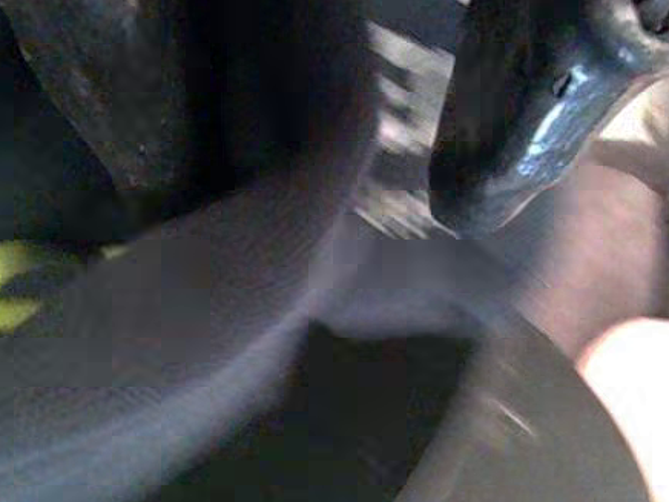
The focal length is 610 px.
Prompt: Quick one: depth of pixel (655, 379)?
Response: 609 mm

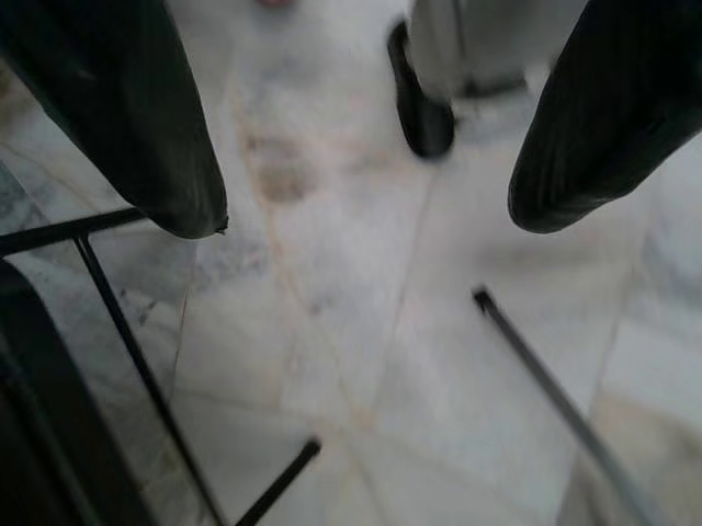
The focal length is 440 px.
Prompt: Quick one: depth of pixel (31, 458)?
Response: 227 mm

